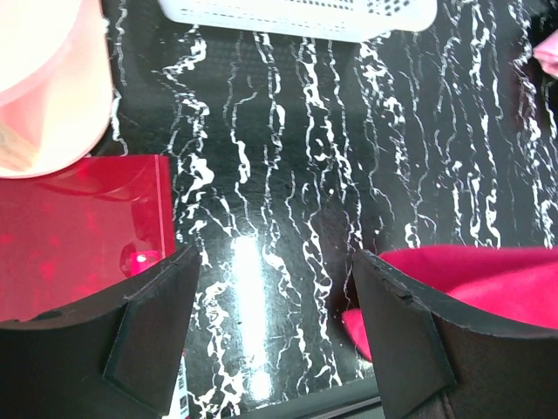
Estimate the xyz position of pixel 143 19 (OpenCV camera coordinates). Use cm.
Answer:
(-15.9, -22.5, 39.2)

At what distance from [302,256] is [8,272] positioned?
12.45 inches

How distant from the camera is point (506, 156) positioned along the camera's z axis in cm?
58.4

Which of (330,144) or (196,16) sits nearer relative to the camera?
(196,16)

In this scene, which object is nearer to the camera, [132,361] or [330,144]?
[132,361]

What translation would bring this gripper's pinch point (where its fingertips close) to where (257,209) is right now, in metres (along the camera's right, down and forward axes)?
(-0.026, -0.023, 0.275)

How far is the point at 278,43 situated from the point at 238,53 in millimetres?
60

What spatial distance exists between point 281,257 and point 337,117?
0.209 m

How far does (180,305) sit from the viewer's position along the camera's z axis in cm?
12.1

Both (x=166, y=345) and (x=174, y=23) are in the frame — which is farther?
(x=174, y=23)

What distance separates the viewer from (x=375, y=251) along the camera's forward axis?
480 millimetres

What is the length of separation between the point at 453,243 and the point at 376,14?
352 millimetres

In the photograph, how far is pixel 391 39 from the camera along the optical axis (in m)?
0.515

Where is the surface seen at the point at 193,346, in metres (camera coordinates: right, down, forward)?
(-0.100, 0.153, 0.387)

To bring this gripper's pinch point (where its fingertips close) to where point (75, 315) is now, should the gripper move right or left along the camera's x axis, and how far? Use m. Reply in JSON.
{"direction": "left", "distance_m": 0.042}

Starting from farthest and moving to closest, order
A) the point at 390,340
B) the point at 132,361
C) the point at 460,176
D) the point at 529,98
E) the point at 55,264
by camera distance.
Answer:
the point at 529,98
the point at 460,176
the point at 55,264
the point at 390,340
the point at 132,361

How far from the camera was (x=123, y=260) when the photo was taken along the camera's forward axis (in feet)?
1.181

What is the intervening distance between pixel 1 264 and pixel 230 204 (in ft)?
0.775

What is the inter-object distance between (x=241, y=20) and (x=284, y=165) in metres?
0.181

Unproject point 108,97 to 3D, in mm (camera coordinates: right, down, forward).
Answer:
(-177, -119, 347)

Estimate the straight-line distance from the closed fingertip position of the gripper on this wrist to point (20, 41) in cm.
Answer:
18.0

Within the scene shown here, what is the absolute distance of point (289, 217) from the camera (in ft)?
1.437

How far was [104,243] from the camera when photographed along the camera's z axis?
35.6 centimetres

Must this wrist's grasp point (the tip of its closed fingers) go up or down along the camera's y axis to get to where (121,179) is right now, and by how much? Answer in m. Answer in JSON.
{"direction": "up", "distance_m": 0.055}

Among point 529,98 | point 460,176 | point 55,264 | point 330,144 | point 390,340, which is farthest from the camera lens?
point 529,98

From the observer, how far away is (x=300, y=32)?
0.444 meters

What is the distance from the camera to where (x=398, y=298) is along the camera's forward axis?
9.6cm
